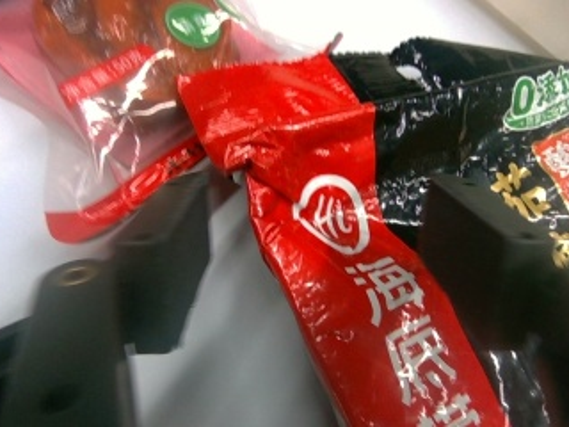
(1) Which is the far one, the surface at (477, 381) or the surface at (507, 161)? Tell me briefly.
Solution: The farther one is the surface at (507, 161).
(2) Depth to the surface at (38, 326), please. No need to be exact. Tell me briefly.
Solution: Looks like 6 centimeters.
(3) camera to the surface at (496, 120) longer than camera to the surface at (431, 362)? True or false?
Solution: true
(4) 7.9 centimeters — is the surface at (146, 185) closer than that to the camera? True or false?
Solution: false
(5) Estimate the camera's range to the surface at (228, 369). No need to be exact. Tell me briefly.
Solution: It's roughly 11 centimeters from the lens.
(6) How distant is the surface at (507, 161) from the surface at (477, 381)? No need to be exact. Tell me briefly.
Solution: 8 centimeters or so.
